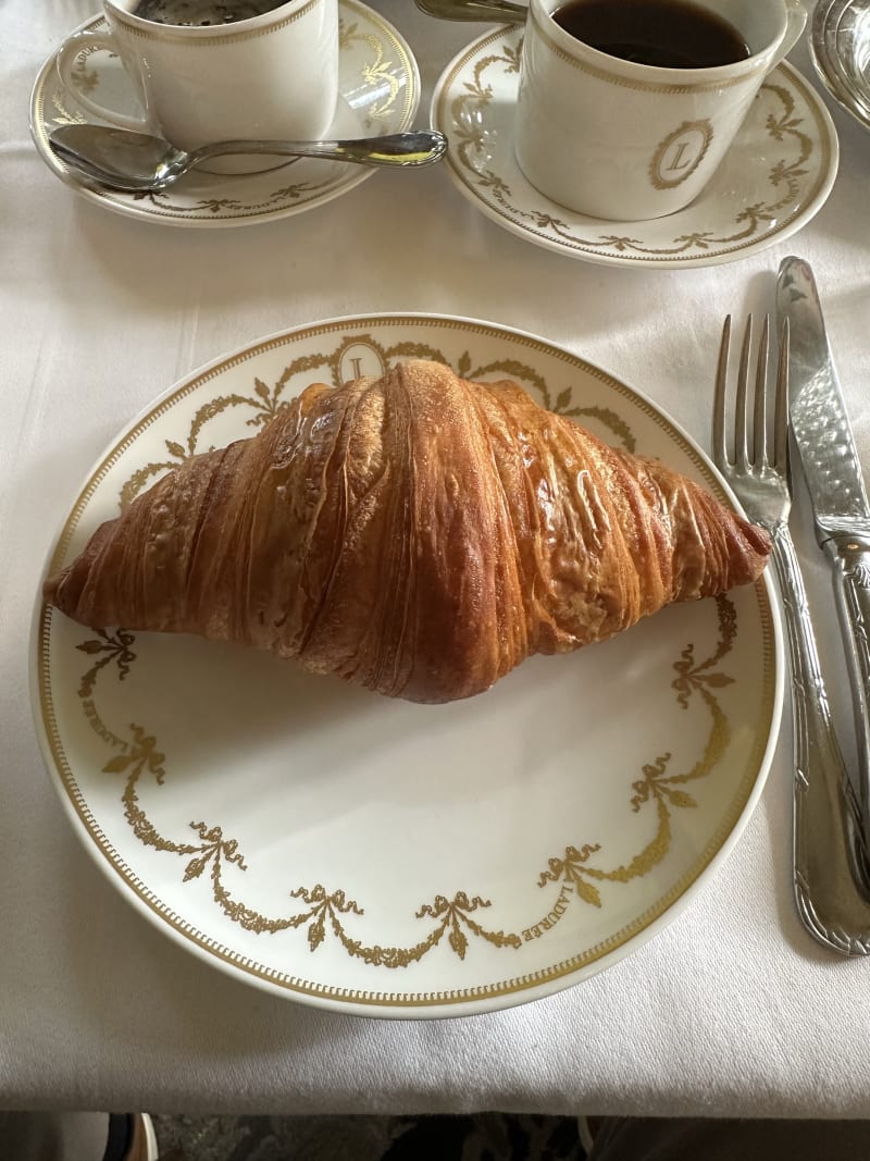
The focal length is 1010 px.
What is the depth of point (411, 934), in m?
0.25
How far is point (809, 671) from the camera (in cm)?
28.5
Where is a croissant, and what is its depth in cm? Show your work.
Location: (411, 535)
Edge pixels: (46, 588), (759, 530)
Size in pixels = sqrt((759 - 46)^2 + (588 - 530)^2) = 715 px
Real size: about 18.8 cm
Distance = focal length * real size / size in pixels = 1010 * 18.8 / 715 = 26.6 cm
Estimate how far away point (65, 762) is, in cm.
25.6
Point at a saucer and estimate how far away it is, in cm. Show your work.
Location: (690, 236)
Edge pixels: (435, 127), (824, 194)
Size in pixels = sqrt((824 - 435)^2 + (194 - 127)^2) = 395 px
Real size: about 14.0 cm
Distance = focal length * real size / size in pixels = 1010 * 14.0 / 395 = 35.8 cm
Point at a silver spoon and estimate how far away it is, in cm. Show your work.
Location: (171, 163)
Edge pixels: (56, 153), (446, 146)
Size in pixels = sqrt((446 - 56)^2 + (153 - 146)^2) = 390 px
Real size: about 13.5 cm
Distance = focal length * real size / size in pixels = 1010 * 13.5 / 390 = 35.0 cm
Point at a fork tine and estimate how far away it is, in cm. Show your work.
Location: (720, 398)
Edge pixels: (718, 466), (729, 315)
Size in pixels = sqrt((729 - 718)^2 + (466 - 315)^2) = 151 px
Real size: about 4.8 cm
Distance = focal length * real size / size in pixels = 1010 * 4.8 / 151 = 32.1 cm
